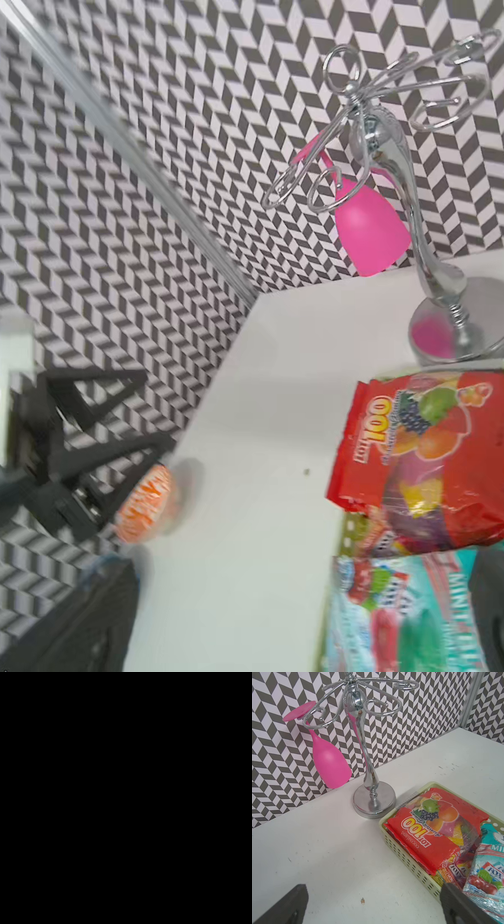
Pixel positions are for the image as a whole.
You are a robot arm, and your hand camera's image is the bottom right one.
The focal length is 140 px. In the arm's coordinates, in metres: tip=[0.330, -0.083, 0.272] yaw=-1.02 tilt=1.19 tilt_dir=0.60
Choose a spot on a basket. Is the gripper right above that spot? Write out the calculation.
Basket: pixel (404, 852)
Spot straight below the gripper: (383, 921)
Gap right in the image ≈ 0.056 m
Gap up in the image ≈ 0.105 m
Image right, in the arm's axes = (cos(yaw), sin(yaw)) = (cos(-1.02), sin(-1.02)) = (0.523, -0.852)
Image up, in the arm's axes = (-sin(yaw), cos(yaw)) = (0.852, 0.523)
Move = gap right * image right + gap up * image up = 0.056 * (0.523, -0.852) + 0.105 * (0.852, 0.523) = (0.119, 0.007) m
Goal = tip + move = (0.330, -0.083) + (0.119, 0.007) = (0.449, -0.076) m
Length of the move = sqrt(0.119^2 + 0.007^2) = 0.119 m
Lined up (within 0.02 m)? 0.119 >= 0.02, so no
